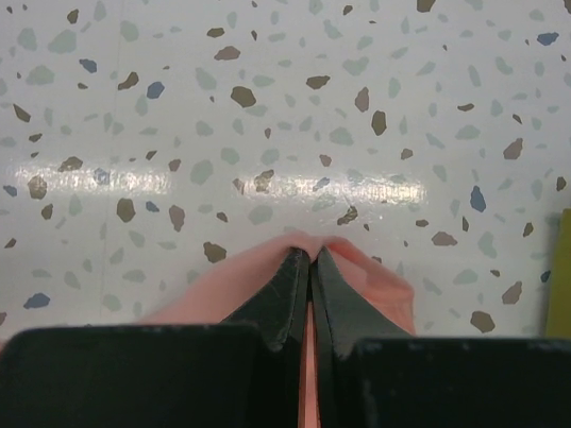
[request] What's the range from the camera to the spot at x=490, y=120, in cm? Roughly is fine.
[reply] 34 centimeters
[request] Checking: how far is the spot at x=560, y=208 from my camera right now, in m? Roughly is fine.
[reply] 0.33 meters
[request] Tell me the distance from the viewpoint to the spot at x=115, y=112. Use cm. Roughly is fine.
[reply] 34 centimeters
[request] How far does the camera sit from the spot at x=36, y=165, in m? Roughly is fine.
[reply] 0.34 meters
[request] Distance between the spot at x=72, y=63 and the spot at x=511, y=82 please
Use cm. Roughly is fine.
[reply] 36 centimeters
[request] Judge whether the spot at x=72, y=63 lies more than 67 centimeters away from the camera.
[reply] no
